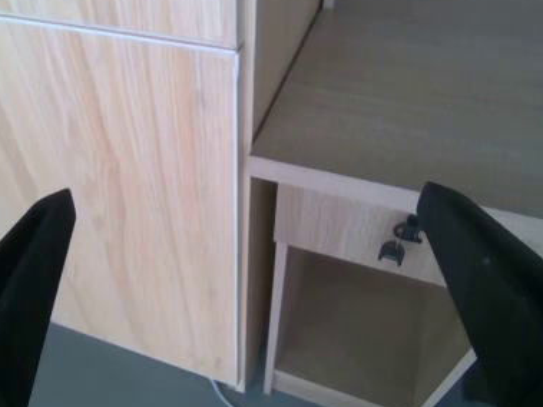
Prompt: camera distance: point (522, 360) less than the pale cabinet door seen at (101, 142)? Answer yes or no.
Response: Yes

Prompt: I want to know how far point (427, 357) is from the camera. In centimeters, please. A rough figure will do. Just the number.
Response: 88

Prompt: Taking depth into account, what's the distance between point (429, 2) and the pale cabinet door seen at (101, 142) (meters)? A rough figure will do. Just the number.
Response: 0.49

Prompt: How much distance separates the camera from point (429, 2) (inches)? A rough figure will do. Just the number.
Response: 27

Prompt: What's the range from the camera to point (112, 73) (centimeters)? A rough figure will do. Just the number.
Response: 44

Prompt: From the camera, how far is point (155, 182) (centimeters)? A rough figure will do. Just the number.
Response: 54

